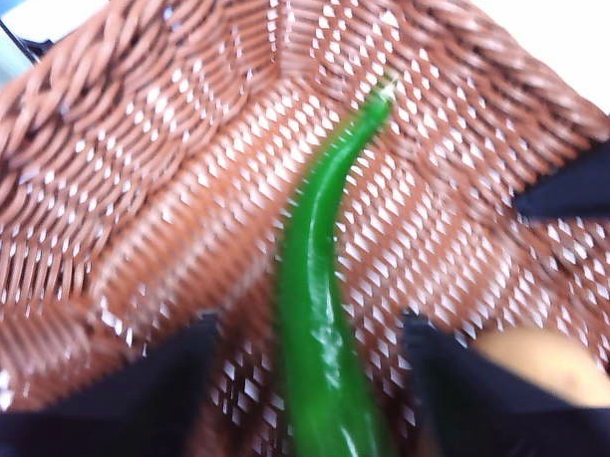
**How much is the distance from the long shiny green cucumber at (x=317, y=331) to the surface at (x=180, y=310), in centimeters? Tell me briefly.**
Straight line: 7.5 centimeters.

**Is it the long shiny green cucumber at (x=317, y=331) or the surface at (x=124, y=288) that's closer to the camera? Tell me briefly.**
The long shiny green cucumber at (x=317, y=331) is nearer the lens.

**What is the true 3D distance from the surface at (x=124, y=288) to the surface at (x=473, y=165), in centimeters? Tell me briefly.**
approx 15.9 centimeters

